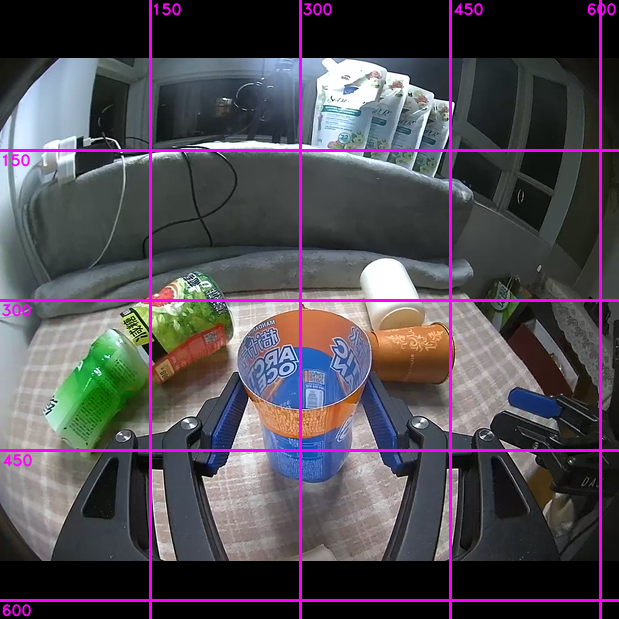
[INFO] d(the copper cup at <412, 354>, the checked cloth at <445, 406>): 0.09 m.
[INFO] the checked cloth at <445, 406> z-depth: 0.23 m.
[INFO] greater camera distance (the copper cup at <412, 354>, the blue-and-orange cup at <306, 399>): The copper cup.
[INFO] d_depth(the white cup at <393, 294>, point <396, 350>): 0.05 m.
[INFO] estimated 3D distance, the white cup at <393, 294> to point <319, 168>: 0.19 m.
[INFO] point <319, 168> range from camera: 0.28 m.
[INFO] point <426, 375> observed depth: 0.22 m.
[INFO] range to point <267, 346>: 0.14 m.
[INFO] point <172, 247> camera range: 0.30 m.
